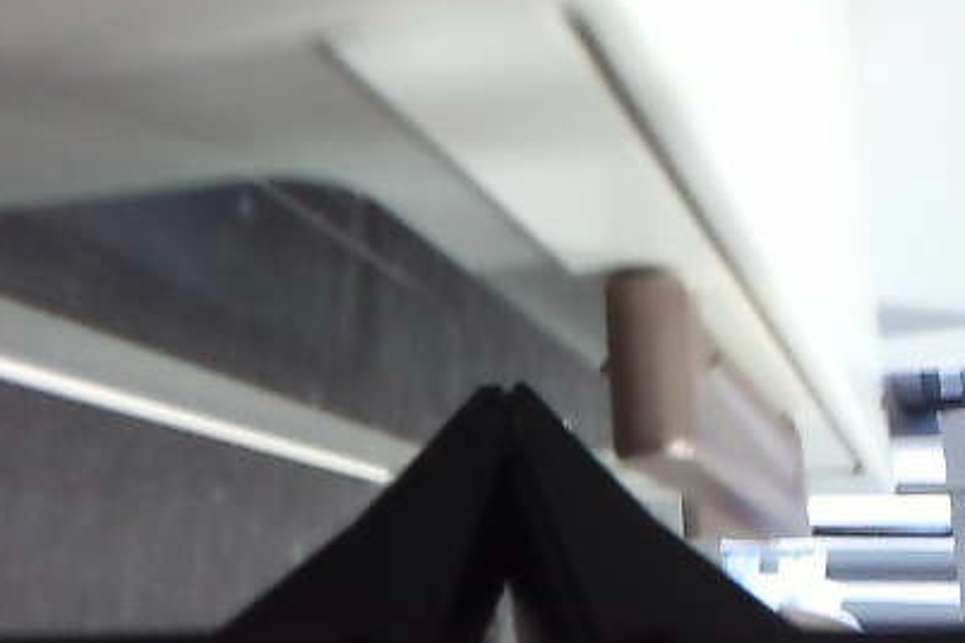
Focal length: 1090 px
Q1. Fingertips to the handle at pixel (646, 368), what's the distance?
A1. 37 millimeters

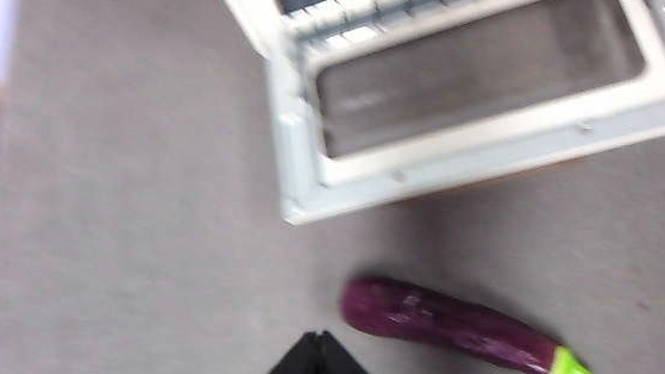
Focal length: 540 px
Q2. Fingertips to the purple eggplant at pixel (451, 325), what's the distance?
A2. 246 millimeters

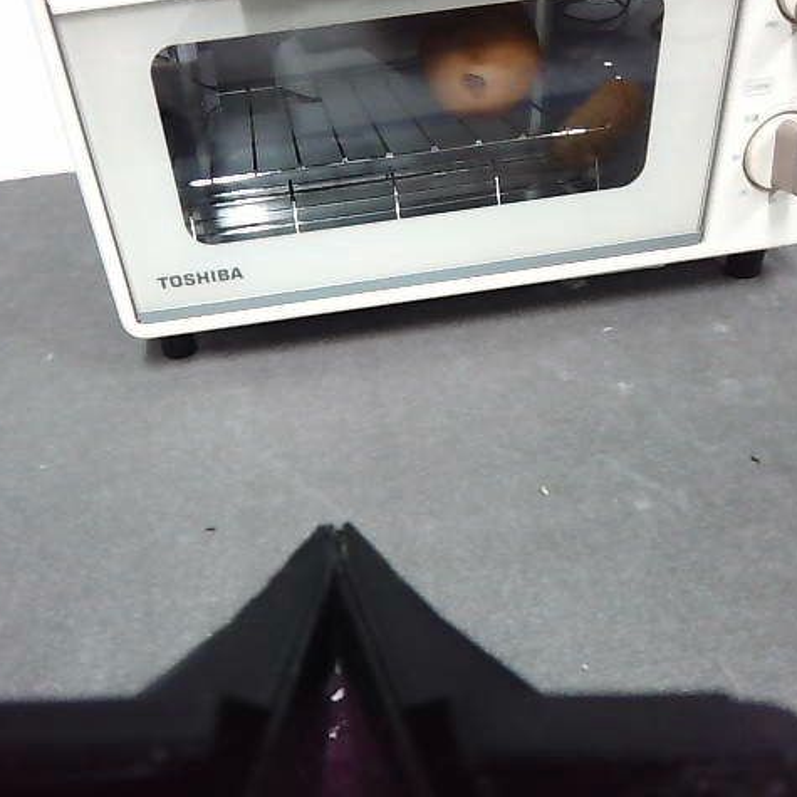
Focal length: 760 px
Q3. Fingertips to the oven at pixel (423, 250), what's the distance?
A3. 284 millimeters

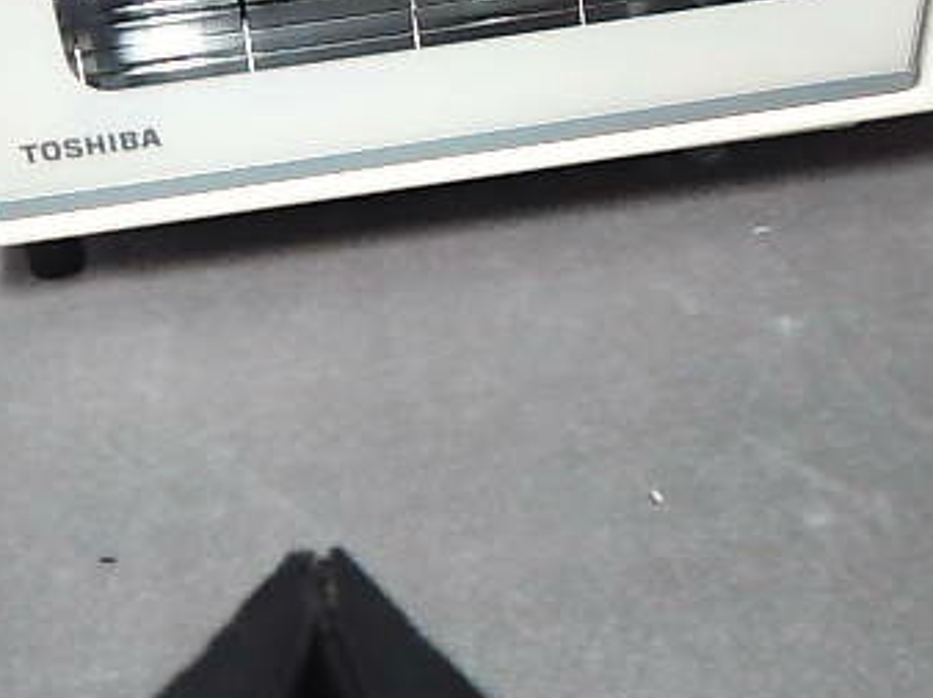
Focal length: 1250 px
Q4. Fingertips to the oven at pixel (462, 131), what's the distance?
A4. 286 millimeters

